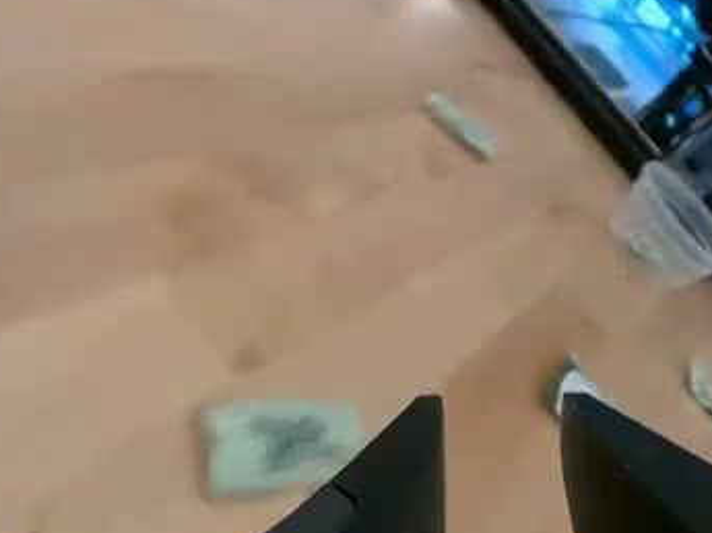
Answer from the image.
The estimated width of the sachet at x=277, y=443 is 3.2 cm.
